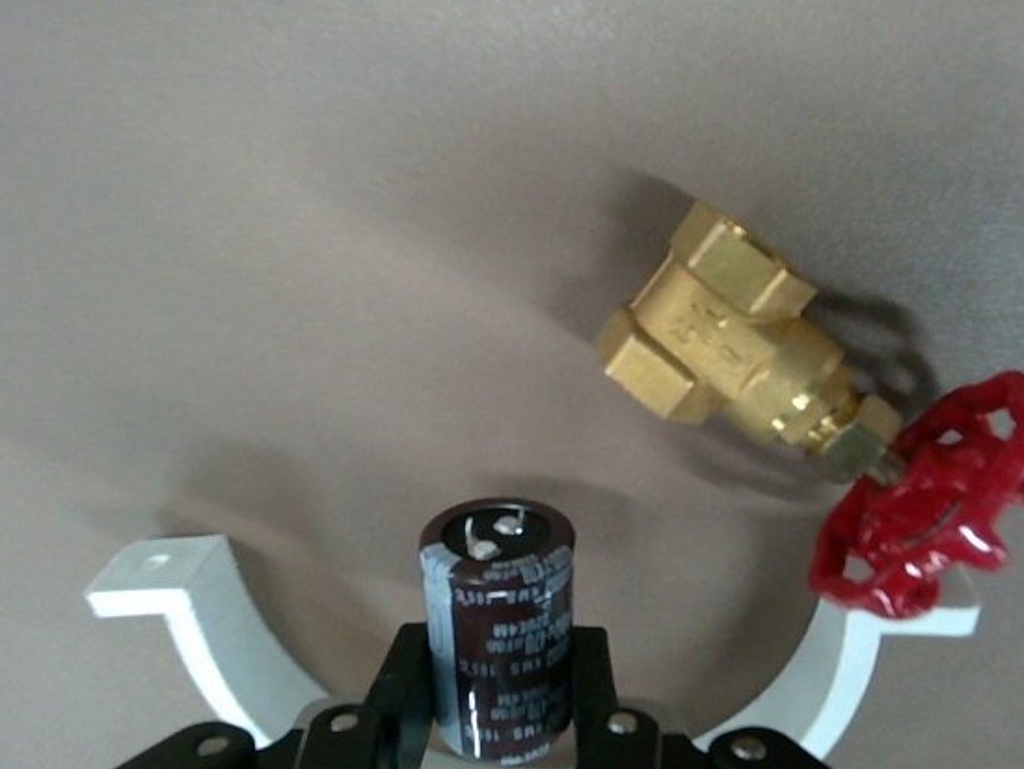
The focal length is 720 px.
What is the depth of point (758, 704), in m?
0.186
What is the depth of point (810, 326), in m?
0.131
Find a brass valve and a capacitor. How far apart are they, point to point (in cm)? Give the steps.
Brass valve: pixel (736, 343), depth ≈ 12.7 cm
Capacitor: pixel (498, 620), depth ≈ 13.4 cm
Difference in the image plane ≈ 6.6 cm
Depth difference = 13.4 - 12.7 = 0.7 cm
Distance = √(difference in the image plane² + depth difference²) = √(6.6² + 0.7²) = 6.6 cm
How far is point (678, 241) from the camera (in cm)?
13.3
